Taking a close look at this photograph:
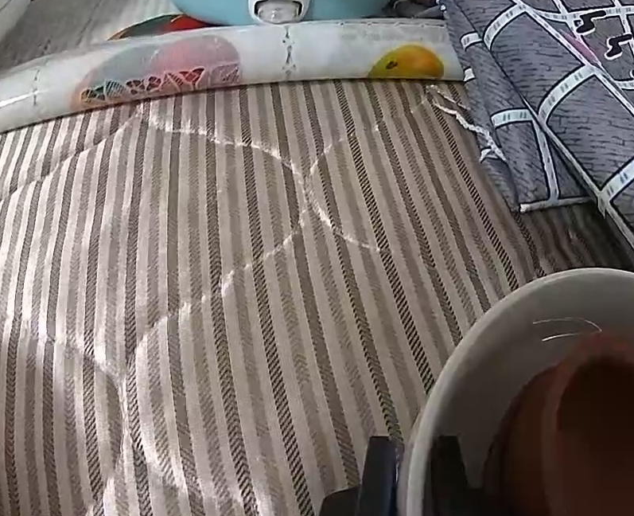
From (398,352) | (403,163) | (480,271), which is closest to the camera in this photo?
(398,352)

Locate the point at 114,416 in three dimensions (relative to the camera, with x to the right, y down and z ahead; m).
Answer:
(-0.066, 0.047, 0.141)

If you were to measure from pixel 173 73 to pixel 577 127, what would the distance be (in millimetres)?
175

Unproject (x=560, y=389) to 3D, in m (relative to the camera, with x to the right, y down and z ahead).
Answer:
(0.050, 0.027, 0.090)

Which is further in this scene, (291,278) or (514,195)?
(514,195)

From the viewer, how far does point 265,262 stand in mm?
178

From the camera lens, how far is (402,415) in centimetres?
14.7

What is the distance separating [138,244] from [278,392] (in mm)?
78

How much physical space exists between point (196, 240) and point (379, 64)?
12.4 cm

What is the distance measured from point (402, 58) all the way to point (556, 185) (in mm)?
98

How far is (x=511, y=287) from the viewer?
0.179 m

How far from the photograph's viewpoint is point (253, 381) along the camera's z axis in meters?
0.151

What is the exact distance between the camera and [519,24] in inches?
7.10

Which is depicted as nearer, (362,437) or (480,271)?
(362,437)

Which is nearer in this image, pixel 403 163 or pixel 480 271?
pixel 480 271

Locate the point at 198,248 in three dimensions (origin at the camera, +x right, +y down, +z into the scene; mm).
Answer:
(-44, -4, 179)

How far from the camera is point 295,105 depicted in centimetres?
22.9

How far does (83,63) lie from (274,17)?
3.72 inches

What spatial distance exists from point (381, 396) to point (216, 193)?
0.337ft

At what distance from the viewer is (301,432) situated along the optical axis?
143mm

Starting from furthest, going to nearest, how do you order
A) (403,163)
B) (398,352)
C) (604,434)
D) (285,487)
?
(403,163) > (398,352) > (285,487) > (604,434)

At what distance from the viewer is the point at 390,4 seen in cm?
28.0

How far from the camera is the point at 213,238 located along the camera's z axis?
0.596 ft
